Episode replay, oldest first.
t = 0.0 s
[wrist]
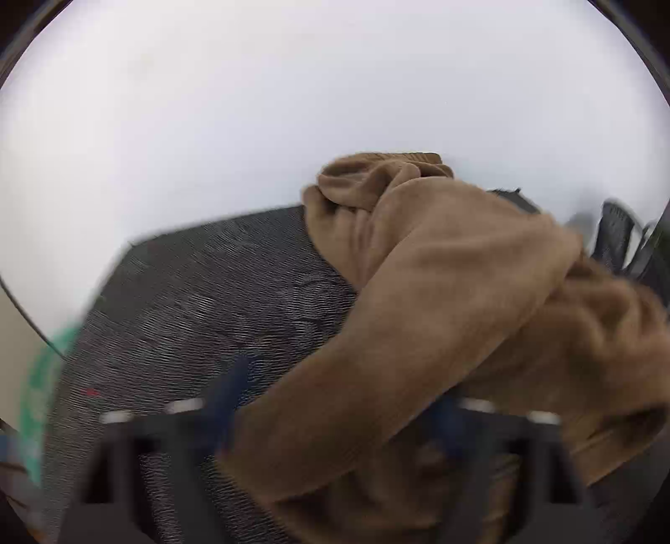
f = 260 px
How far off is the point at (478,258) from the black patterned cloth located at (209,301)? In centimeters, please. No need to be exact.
21

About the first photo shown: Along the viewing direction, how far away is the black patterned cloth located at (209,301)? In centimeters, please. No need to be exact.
21

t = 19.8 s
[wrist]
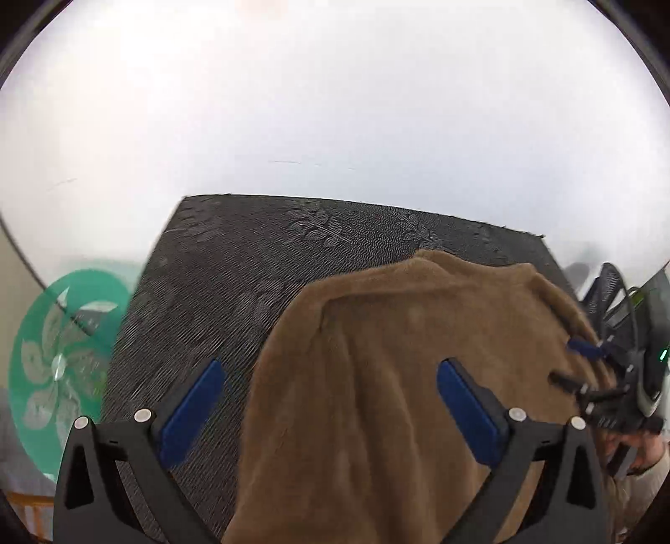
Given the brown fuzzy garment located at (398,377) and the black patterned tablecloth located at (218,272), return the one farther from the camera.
black patterned tablecloth

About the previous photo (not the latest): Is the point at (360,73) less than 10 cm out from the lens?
No

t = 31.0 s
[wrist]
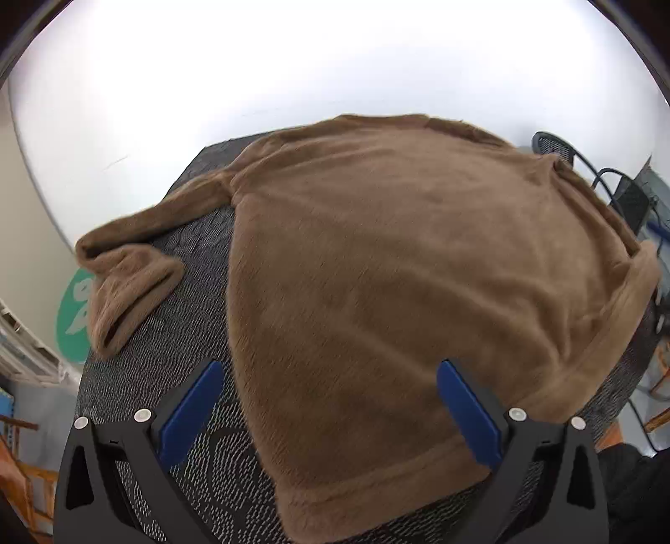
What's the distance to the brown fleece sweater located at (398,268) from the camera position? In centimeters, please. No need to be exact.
18

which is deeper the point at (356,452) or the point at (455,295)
point at (455,295)

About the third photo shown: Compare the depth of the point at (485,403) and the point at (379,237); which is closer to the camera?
point at (485,403)

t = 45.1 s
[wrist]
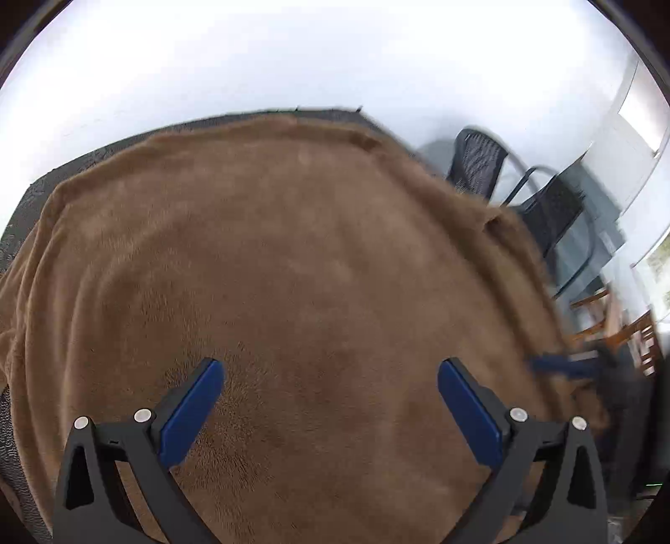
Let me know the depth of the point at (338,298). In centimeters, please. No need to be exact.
19

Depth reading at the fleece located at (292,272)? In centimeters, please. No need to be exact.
19

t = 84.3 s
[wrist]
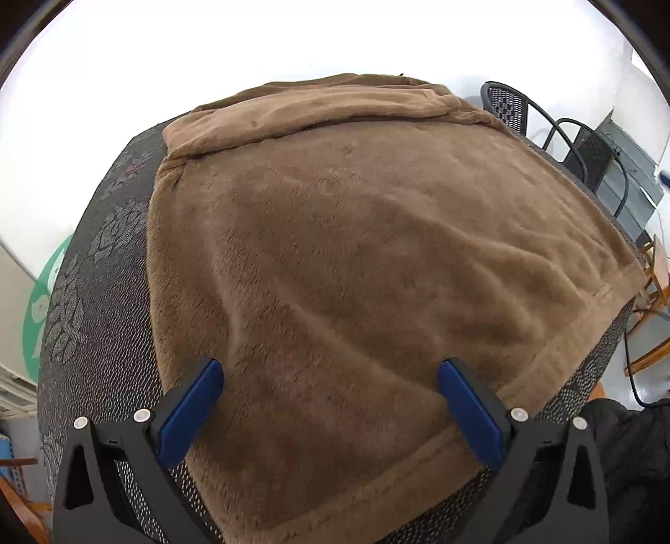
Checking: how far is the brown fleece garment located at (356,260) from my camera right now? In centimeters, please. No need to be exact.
13

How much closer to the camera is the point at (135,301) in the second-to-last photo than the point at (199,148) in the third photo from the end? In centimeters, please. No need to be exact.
40

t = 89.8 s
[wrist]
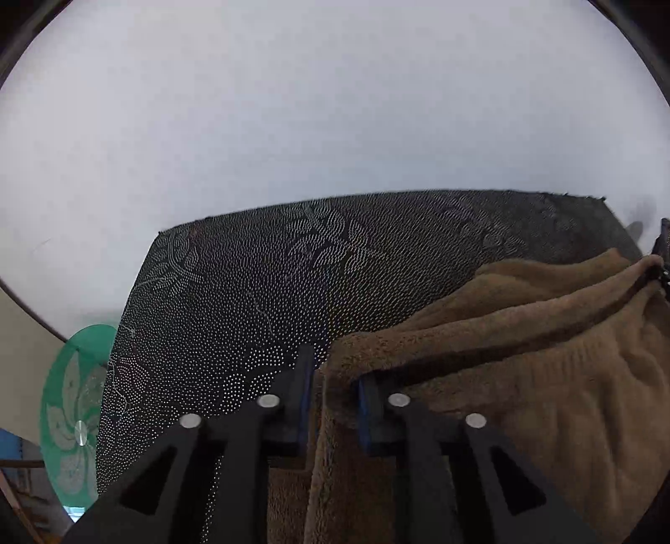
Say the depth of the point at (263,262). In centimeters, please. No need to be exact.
21

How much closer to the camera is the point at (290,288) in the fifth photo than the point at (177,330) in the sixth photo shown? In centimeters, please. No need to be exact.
5

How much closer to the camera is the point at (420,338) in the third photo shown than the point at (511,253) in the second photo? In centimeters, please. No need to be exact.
24

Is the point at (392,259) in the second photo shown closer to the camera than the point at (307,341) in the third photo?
No

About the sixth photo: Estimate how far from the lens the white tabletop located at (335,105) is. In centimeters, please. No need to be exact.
21

